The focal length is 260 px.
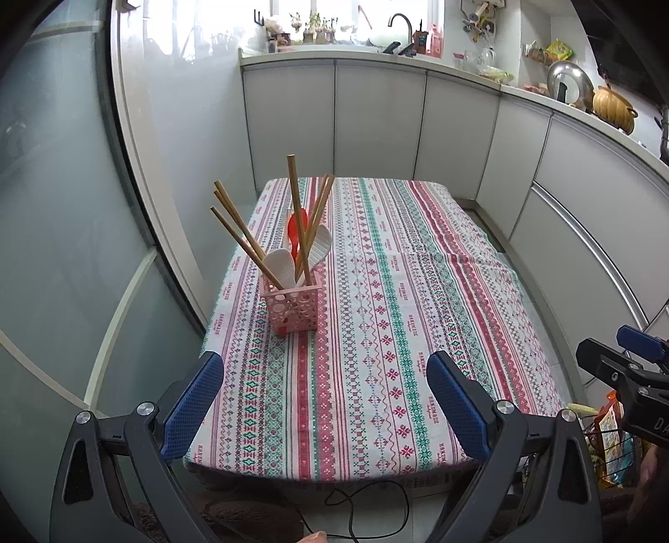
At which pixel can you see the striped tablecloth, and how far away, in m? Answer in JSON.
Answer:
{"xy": [397, 293], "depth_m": 0.447}

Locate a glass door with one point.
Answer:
[55,250]

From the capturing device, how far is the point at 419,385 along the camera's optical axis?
0.33 m

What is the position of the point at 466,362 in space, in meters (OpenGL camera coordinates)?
(0.220, -0.126, -0.349)

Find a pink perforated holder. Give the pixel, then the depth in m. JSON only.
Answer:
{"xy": [293, 306], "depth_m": 0.344}

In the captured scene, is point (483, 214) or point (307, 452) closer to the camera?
point (307, 452)

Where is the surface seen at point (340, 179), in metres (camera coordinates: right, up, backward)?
(0.045, 0.330, -0.783)

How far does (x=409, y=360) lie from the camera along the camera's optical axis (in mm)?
357

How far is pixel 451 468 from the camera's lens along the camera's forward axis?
249 mm

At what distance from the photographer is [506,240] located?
100.9 cm

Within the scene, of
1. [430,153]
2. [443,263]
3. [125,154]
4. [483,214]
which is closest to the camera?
[125,154]

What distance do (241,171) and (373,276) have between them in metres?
0.86

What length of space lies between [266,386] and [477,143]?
138.0cm

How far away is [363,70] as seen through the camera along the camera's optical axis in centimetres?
80.8

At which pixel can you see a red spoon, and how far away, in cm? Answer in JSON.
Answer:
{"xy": [292, 225], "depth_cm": 33.5}

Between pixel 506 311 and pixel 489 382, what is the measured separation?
6.58 inches

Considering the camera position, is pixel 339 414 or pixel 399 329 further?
pixel 399 329

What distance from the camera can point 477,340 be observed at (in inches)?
14.76

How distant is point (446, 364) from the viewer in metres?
0.09

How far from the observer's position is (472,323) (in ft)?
1.31

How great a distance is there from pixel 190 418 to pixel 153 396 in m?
0.36
